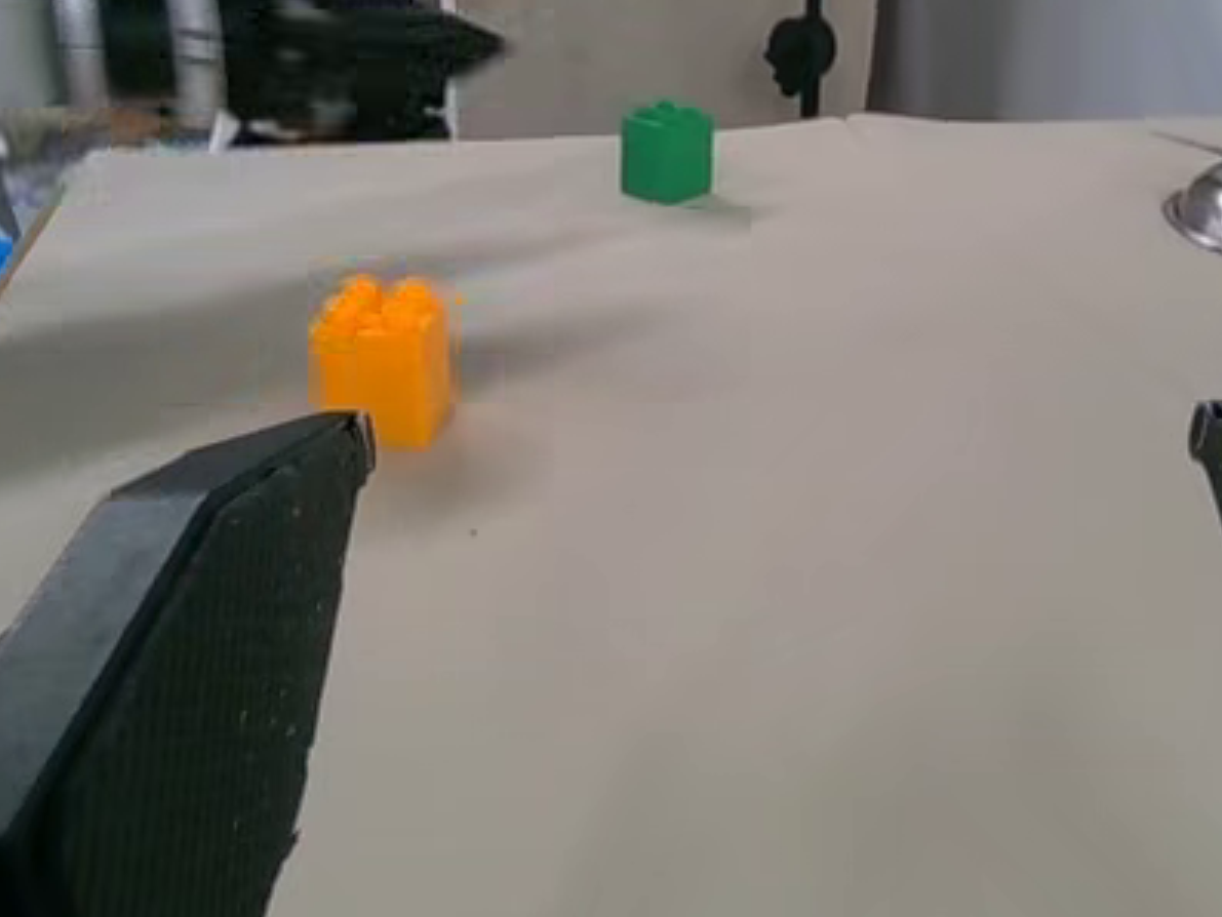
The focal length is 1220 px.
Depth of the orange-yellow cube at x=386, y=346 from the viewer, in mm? approximately 350 mm
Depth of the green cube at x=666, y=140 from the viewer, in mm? approximately 587 mm
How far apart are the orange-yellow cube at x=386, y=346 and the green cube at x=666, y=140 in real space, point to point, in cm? approximately 26.7 cm
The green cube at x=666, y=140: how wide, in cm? approximately 4.4 cm
